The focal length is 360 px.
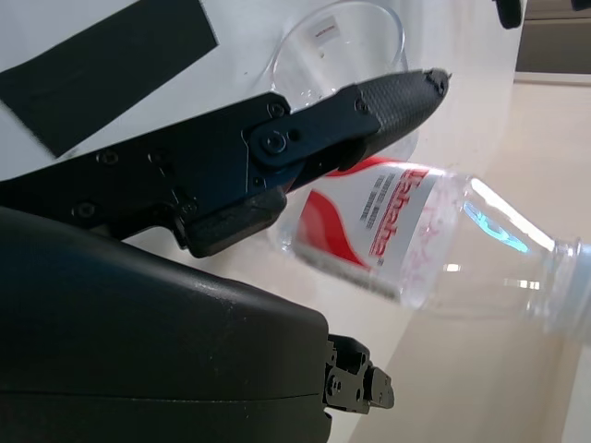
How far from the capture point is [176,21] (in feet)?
0.506

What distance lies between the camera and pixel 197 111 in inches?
6.87

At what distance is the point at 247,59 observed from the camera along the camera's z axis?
190 mm

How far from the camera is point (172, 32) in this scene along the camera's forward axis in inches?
6.08

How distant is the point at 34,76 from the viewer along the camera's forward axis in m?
0.122

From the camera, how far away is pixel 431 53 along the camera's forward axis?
383mm

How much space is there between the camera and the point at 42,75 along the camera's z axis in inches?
4.87

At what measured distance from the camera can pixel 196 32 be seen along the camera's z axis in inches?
6.41

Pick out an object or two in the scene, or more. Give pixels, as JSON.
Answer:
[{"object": "bottle", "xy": [407, 249]}]
